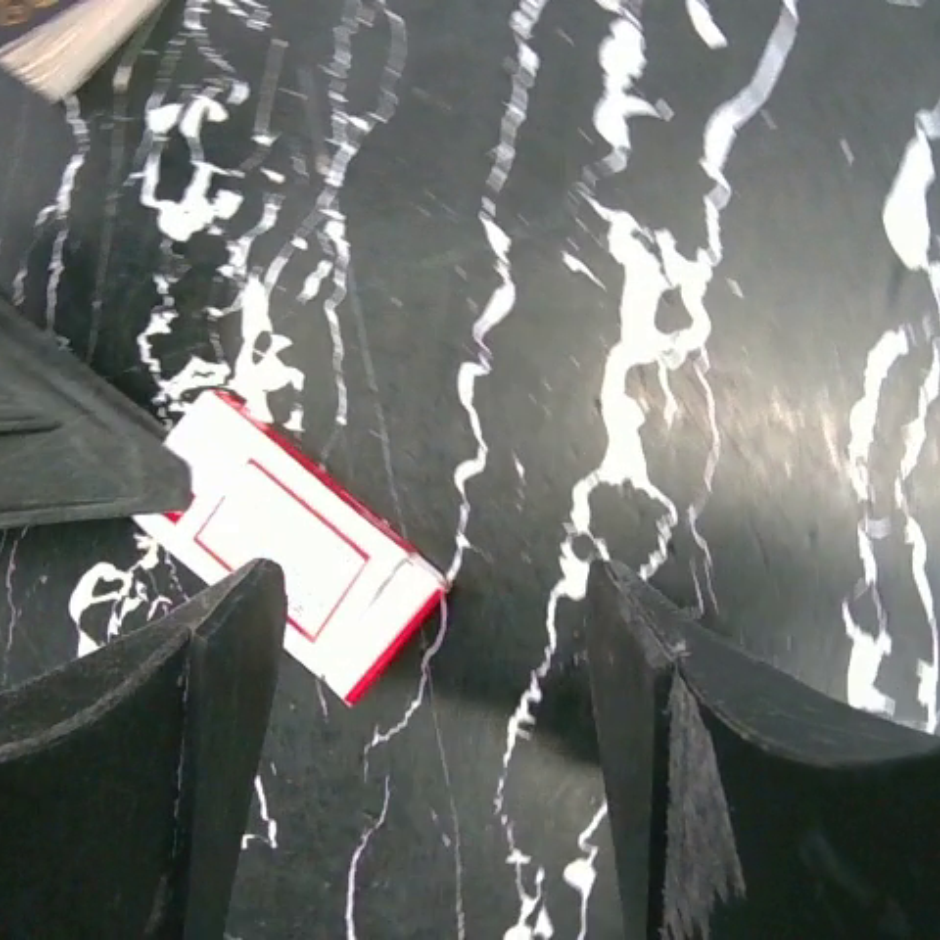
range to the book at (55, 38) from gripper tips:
19.0 cm
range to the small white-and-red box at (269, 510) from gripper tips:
7.6 cm
